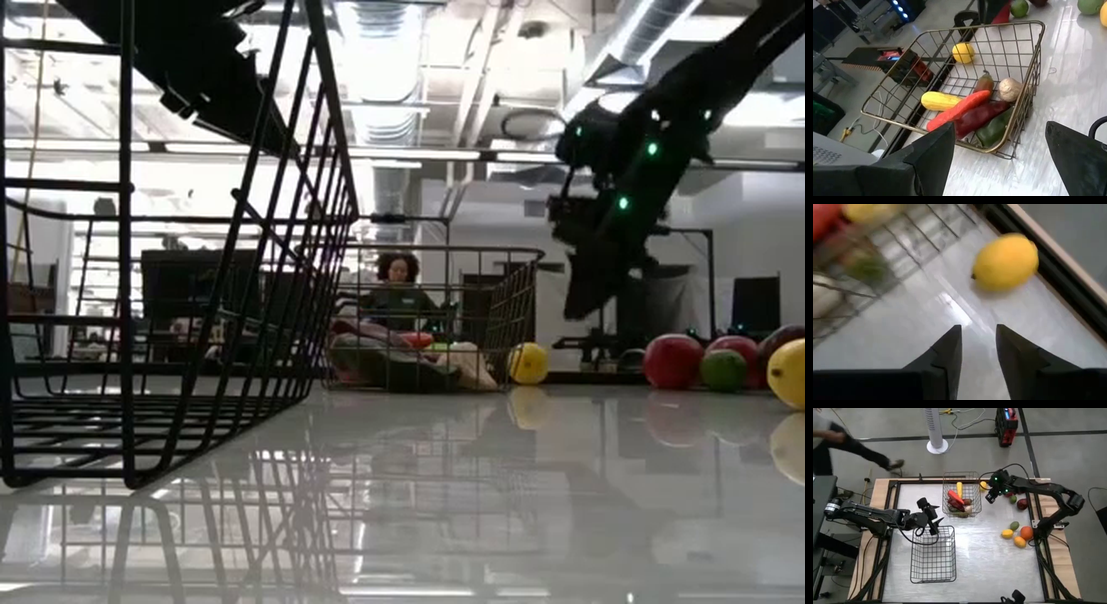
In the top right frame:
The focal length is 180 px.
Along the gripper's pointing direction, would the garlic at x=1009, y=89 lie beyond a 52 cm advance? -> no
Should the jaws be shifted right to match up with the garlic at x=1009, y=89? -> yes
